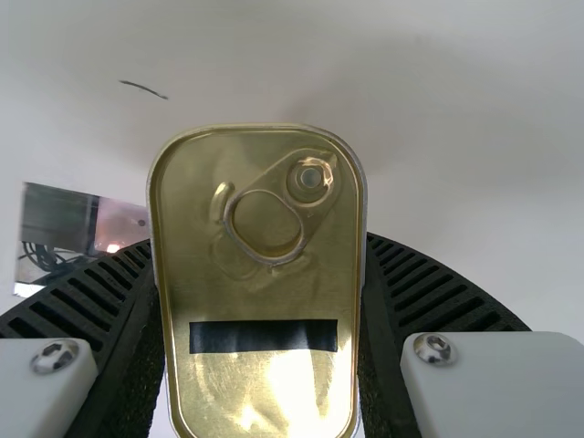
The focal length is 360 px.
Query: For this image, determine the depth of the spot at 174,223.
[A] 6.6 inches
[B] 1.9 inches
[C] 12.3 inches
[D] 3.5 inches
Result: D
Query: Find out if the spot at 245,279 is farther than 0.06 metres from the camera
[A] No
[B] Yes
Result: B
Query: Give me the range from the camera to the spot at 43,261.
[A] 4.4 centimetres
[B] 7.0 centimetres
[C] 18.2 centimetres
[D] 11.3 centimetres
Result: C
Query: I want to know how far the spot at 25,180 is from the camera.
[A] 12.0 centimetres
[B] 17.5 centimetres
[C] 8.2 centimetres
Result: B
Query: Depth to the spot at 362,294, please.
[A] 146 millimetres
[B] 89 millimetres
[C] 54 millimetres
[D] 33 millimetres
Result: B
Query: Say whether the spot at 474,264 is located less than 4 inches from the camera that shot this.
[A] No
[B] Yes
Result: A
